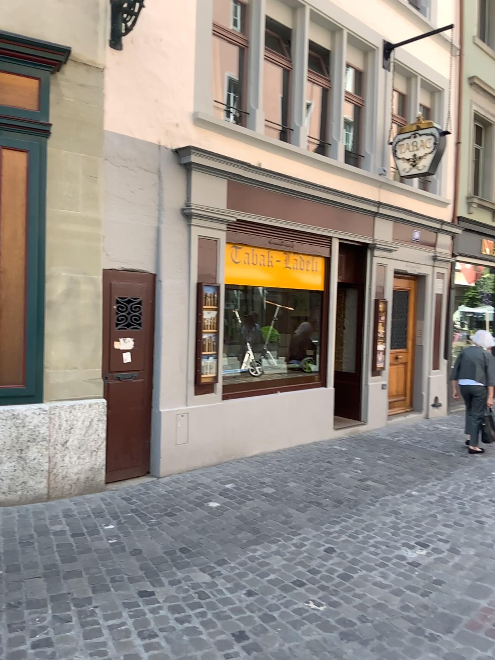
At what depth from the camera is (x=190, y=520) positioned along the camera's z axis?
4125 mm

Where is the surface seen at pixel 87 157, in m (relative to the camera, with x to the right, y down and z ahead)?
(-1.35, -1.43, 4.61)

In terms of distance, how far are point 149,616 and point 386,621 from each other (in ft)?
4.16

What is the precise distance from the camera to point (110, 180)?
4.80m

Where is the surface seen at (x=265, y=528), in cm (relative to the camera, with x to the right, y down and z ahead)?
(13, 149, 408)

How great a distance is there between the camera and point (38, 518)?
4.05 metres

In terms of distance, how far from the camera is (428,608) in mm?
3111

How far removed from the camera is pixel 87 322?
4.66 meters

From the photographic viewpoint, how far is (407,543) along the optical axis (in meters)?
3.95

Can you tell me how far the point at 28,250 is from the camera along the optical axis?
4.32m

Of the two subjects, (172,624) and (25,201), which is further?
(25,201)

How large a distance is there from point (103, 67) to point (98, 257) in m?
1.62

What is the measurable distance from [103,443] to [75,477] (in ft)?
1.14

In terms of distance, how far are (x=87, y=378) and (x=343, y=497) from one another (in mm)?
2437

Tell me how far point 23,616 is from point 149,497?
1.78 metres

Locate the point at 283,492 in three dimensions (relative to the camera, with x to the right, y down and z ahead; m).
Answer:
(0.31, 1.46, 4.88)

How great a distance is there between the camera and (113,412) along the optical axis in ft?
16.0

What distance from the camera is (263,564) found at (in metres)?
3.51

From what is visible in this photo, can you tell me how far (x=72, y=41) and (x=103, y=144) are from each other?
2.70ft
